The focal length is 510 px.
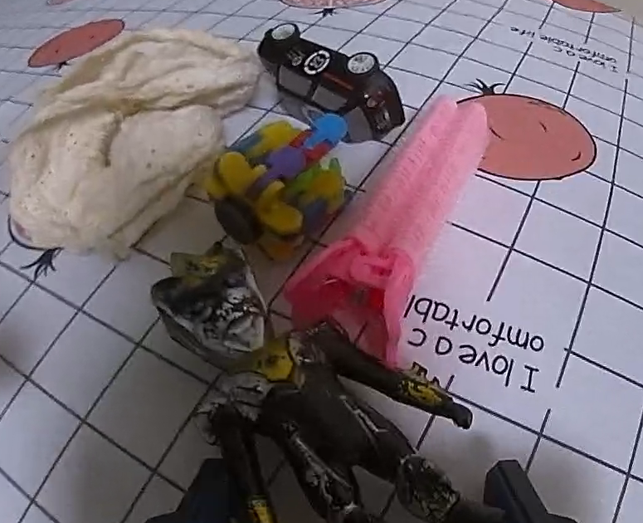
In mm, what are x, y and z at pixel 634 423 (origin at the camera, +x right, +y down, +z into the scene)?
(91, 45, 123)

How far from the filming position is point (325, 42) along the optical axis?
261 millimetres

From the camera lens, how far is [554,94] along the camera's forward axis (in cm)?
22.6

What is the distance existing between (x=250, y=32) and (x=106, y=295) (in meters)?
0.187

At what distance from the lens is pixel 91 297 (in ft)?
0.535

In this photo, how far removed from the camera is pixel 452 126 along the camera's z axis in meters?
0.173

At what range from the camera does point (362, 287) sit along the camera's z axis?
0.131 metres

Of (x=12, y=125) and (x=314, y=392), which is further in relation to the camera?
(x=12, y=125)

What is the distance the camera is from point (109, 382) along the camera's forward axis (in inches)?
5.62

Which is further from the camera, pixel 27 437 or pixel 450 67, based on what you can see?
pixel 450 67

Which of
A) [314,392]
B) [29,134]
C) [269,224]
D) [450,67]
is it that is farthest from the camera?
[450,67]

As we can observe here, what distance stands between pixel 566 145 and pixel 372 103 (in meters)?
0.088

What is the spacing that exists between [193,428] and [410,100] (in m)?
0.167

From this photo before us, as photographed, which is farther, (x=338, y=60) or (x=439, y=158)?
(x=338, y=60)

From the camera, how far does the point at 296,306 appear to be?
132 millimetres

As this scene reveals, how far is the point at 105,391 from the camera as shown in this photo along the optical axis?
14.1 centimetres

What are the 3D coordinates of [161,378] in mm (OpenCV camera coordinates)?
(-47, 33, 142)

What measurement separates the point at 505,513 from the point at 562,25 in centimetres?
30.5

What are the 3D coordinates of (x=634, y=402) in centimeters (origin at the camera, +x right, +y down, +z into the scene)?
(9.3, 3.9, 12.7)

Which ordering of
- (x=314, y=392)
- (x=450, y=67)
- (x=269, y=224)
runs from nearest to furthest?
1. (x=314, y=392)
2. (x=269, y=224)
3. (x=450, y=67)

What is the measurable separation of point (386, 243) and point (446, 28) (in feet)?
0.636

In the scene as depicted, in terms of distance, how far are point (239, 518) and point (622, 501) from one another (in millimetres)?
101

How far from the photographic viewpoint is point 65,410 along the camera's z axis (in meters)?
0.137
